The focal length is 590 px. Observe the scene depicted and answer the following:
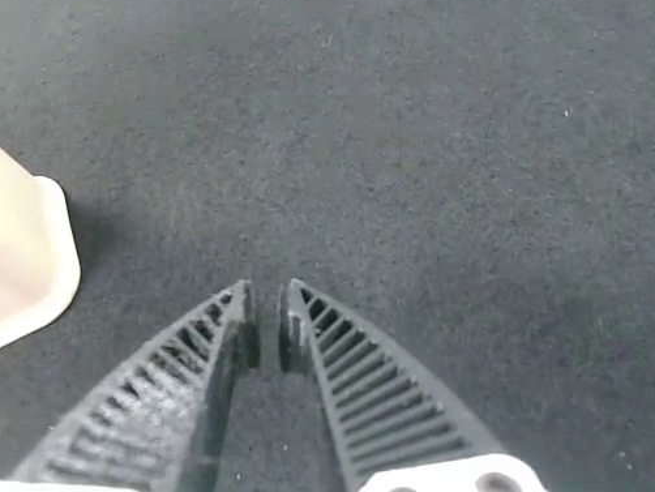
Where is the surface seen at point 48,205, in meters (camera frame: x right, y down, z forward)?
(-0.107, -0.015, 0.224)

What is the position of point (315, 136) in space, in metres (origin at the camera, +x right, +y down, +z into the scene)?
(-0.005, -0.040, 0.217)

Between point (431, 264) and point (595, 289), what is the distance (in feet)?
0.15

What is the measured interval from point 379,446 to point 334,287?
0.10 meters

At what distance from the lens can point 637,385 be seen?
158 millimetres

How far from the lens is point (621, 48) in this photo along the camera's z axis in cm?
20.3

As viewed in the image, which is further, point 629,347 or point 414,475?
point 629,347

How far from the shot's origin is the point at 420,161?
202 mm

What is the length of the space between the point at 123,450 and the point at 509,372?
113mm

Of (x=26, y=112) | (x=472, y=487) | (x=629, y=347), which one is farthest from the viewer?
(x=26, y=112)

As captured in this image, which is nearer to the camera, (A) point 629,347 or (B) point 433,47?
(A) point 629,347

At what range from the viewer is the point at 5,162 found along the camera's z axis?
0.21 meters

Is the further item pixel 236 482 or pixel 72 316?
pixel 72 316

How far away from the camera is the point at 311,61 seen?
23.4 cm

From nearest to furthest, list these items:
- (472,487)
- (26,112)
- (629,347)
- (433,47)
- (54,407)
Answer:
1. (472,487)
2. (629,347)
3. (54,407)
4. (433,47)
5. (26,112)

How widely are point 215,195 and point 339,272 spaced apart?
0.06 meters

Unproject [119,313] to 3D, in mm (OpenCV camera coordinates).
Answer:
(-72, 23, 203)

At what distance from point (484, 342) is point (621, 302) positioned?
38 mm

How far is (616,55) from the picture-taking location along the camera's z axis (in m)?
0.20

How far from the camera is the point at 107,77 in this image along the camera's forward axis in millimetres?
257

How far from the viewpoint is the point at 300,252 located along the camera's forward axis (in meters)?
0.20

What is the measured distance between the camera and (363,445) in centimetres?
9.0

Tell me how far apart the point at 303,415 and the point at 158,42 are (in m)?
0.18
